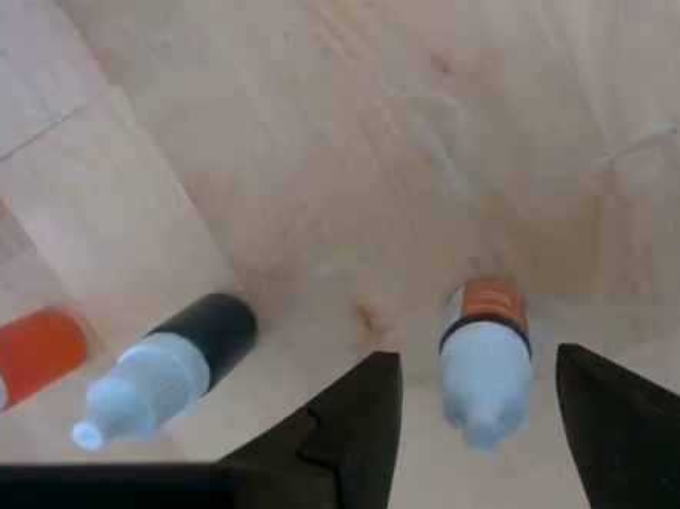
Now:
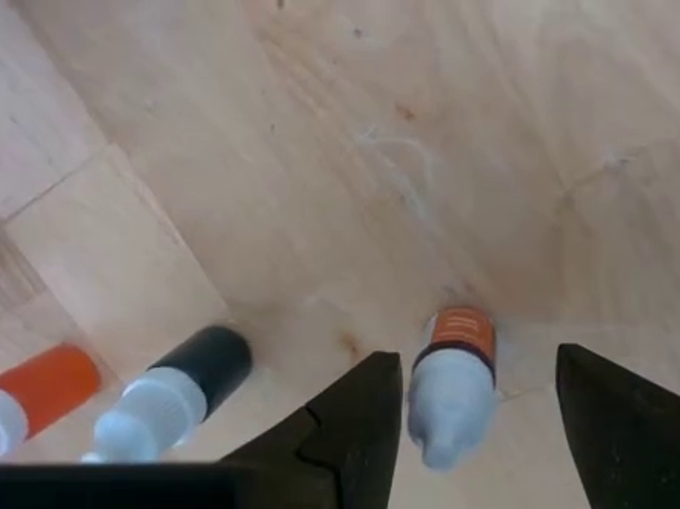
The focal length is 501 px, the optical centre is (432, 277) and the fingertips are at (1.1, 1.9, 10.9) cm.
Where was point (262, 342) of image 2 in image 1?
[270, 311]
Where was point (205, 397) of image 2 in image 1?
[208, 368]
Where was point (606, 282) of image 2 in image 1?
[644, 259]
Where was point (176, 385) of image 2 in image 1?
[176, 354]
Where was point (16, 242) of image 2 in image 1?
out of view
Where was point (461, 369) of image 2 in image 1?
[496, 344]
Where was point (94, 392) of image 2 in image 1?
[82, 361]
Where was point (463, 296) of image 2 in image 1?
[492, 268]
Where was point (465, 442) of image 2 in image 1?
[509, 418]
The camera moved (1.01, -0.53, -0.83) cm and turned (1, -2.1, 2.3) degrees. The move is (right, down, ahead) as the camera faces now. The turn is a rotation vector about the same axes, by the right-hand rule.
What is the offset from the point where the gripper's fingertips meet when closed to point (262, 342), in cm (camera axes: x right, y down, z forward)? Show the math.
In image 1: (270, 311)
Lens distortion: small
Corrected for the turn = (270, 311) rotated by (-1, 2.1, -2.3) degrees = (291, 325)
Disparity in x = 291 - 262 = 29 px
Pixels from centre = 291 - 432 = -141 px
Depth = (focal length × move right - pixels from centre × move ahead) / disparity = (501 × 1.01 - (-141) × (-0.83)) / 29 = (506.01 - 117.03) / 29 = 388.98 / 29 = 13.4 cm
Right of the camera = (x - centre x) × depth / focal length = (262 - 432) × 13.4 / 501 = -4.5 cm
Down from the camera = (y - centre y) × depth / focal length = (342 - 277) × 13.4 / 501 = 1.7 cm
Offset = (right, down, depth) - fingertips = (-4.5, 1.7, 13.4) - (1.1, 1.9, 10.9) = (-5.6, -0.2, 2.5) cm
Is that point where the fingertips would close? no
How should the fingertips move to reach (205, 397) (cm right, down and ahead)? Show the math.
In image 1: (208, 368)
Lens distortion: small
Corrected for the turn = (208, 368) rotated by (-1, 2.1, -2.3) degrees = (233, 384)
Disparity in x = 233 - 205 = 28 px
Pixels from centre = 233 - 432 = -199 px
Depth = (focal length × move right - pixels from centre × move ahead) / disparity = (501 × 1.01 - (-199) × (-0.83)) / 28 = (506.01 - 165.17) / 28 = 340.84 / 28 = 12.2 cm
Right of the camera = (x - centre x) × depth / focal length = (205 - 432) × 12.2 / 501 = -5.5 cm
Down from the camera = (y - centre y) × depth / focal length = (397 - 277) × 12.2 / 501 = 2.9 cm
Offset = (right, down, depth) - fingertips = (-5.5, 2.9, 12.2) - (1.1, 1.9, 10.9) = (-6.6, 1.0, 1.3) cm
Is that point where the fingertips would close? no
